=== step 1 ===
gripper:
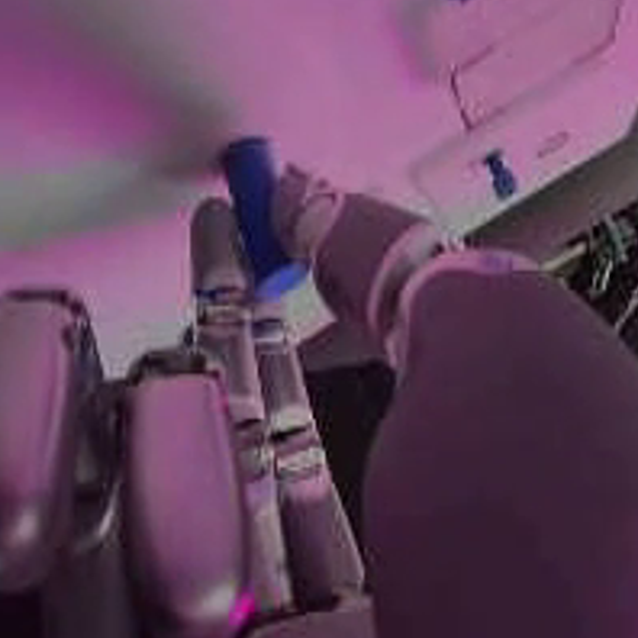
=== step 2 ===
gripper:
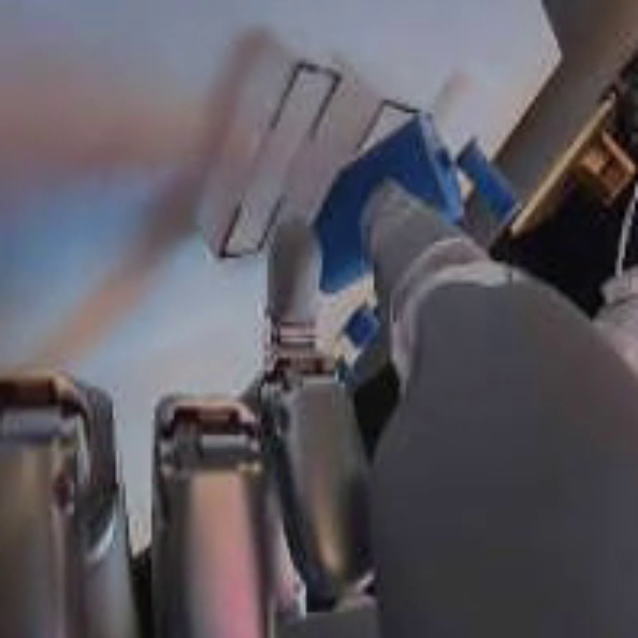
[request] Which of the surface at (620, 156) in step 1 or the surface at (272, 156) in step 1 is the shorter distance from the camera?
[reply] It's the surface at (272, 156) in step 1.
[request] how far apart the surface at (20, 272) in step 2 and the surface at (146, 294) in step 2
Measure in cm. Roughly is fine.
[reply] Around 5 cm, point to point.
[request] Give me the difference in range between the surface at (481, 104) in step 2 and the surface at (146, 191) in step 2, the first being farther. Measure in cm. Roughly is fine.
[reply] About 11 cm.
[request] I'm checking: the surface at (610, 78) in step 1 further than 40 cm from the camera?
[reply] No
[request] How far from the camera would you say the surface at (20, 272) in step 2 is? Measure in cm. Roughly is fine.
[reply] Estimated at 9 cm.
